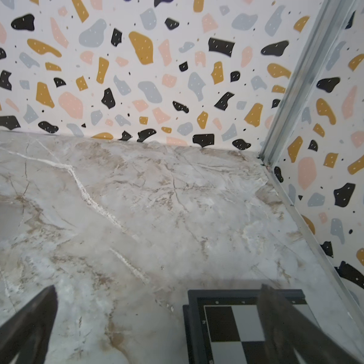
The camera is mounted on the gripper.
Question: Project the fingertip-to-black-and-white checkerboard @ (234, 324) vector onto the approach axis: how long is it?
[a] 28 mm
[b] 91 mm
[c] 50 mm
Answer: [c]

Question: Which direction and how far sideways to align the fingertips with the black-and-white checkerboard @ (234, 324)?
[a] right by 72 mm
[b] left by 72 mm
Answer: [a]

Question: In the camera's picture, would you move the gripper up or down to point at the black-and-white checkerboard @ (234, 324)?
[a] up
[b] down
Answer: [b]

